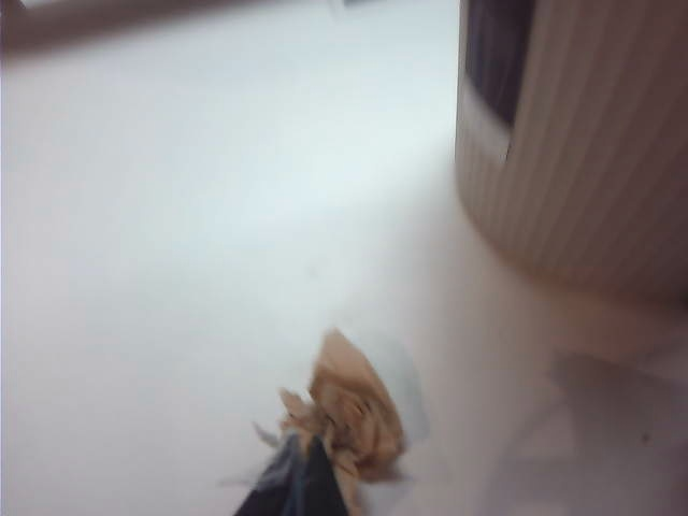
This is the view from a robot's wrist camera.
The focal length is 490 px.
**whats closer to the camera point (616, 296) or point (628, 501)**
Point (628, 501)

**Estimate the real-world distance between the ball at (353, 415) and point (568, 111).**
15.6 centimetres

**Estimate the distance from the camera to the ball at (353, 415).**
22.5 centimetres

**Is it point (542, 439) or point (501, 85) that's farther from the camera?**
Point (542, 439)

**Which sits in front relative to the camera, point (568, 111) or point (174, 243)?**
Point (568, 111)

